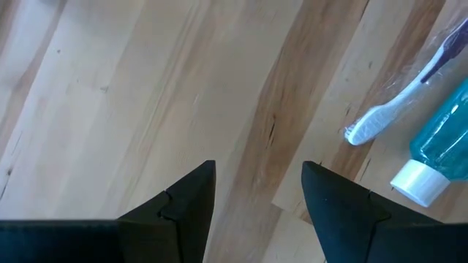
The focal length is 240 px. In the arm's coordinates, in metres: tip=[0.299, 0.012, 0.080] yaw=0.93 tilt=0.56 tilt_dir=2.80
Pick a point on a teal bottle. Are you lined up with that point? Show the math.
Teal bottle: at (442, 147)
Spot straight below the gripper: (266, 175)
Gap right in the image ≈ 0.106 m
Gap up in the image ≈ 0.015 m
Image right, in the arm's axes = (cos(yaw), sin(yaw)) = (cos(0.93), sin(0.93)) = (0.598, 0.802)
Image up, in the arm's axes = (-sin(yaw), cos(yaw)) = (-0.802, 0.598)
Move = gap right · image right + gap up · image up = 0.106 · (0.598, 0.802) + 0.015 · (-0.802, 0.598) = (0.051, 0.094) m
New position = tip + move = (0.299, 0.012) + (0.051, 0.094) = (0.350, 0.106) m
Length of the move = √(0.051² + 0.094²) = 0.107 m
Lined up (within 0.02 m)? 0.107 ≥ 0.02, so no
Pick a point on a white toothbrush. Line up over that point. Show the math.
White toothbrush: at (369, 126)
Spot straight below the gripper: (266, 175)
Gap right in the image ≈ 0.071 m
Gap up in the image ≈ 0.032 m
Image right, in the arm's axes = (cos(yaw), sin(yaw)) = (cos(0.93), sin(0.93)) = (0.598, 0.802)
Image up, in the arm's axes = (-sin(yaw), cos(yaw)) = (-0.802, 0.598)
Move = gap right · image right + gap up · image up = 0.071 · (0.598, 0.802) + 0.032 · (-0.802, 0.598) = (0.017, 0.076) m
New position = tip + move = (0.299, 0.012) + (0.017, 0.076) = (0.316, 0.088) m
Length of the move = √(0.017² + 0.076²) = 0.078 m
Lined up already (within 0.02 m)? 0.078 ≥ 0.02, so no
